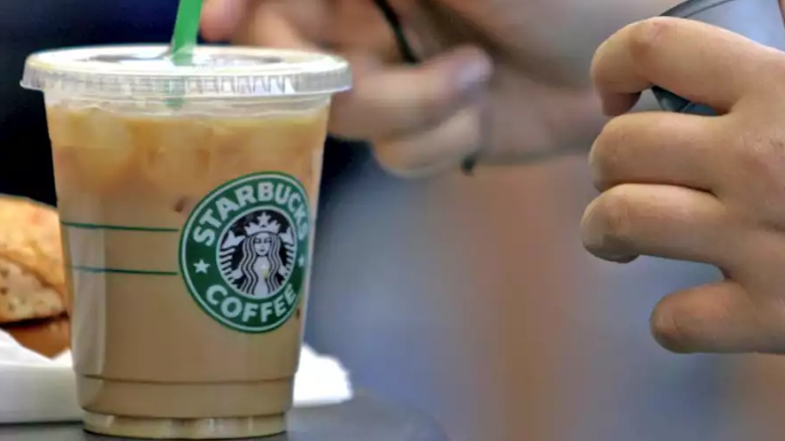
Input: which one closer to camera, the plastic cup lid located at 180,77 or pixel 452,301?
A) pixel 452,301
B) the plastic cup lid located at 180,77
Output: B
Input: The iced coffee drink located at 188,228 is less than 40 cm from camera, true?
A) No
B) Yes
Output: A
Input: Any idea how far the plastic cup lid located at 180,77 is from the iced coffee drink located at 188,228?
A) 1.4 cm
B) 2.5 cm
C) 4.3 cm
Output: C
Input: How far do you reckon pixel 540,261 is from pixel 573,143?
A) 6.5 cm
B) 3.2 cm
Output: A
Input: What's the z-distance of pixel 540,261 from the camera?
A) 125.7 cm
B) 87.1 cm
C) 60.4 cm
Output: B
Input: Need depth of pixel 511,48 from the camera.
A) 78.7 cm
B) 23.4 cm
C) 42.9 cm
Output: A
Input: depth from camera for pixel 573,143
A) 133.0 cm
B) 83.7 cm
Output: B
